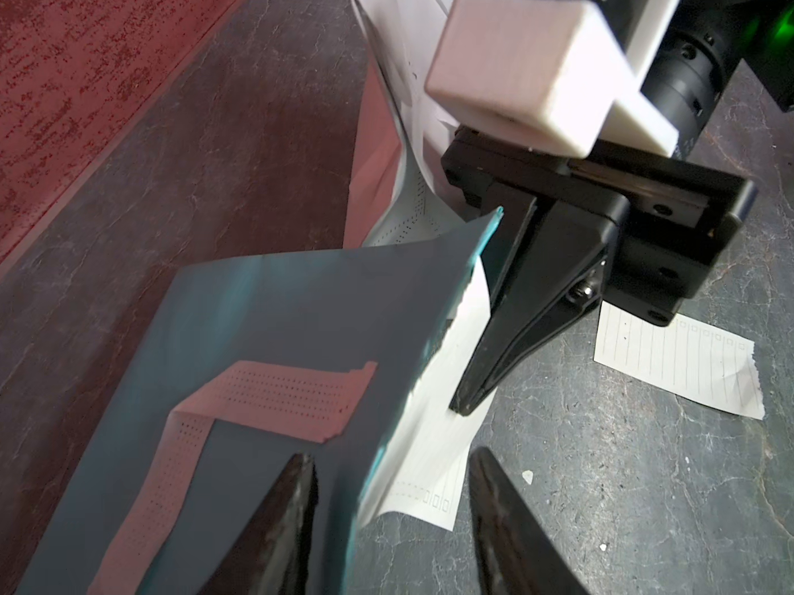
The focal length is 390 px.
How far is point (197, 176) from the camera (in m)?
0.393
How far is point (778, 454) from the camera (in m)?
0.306
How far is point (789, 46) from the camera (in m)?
0.161
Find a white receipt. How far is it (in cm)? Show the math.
Pixel: (688, 356)
Opposite edges: (671, 392), (696, 320)
Size in pixels = √((696 − 671)² + (392 − 320)²) = 76 px
Real size ≈ 7.0 cm
Depth = focal length × real size / size in pixels = 390 × 7.0 / 76 = 35.9 cm
